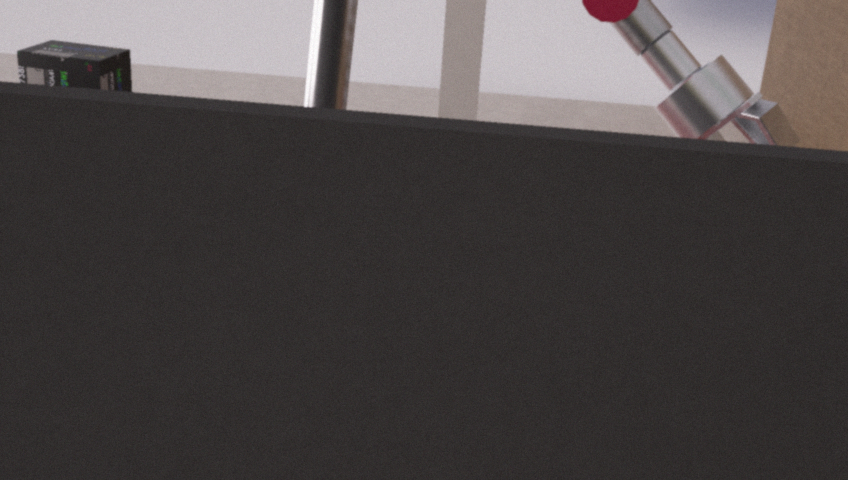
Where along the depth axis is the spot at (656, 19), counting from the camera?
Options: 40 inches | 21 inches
40 inches

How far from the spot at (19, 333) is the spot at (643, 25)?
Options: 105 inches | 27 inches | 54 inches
27 inches

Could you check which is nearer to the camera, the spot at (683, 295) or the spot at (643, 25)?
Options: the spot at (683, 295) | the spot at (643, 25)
the spot at (683, 295)

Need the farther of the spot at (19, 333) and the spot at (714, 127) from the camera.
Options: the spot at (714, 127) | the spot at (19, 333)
the spot at (714, 127)

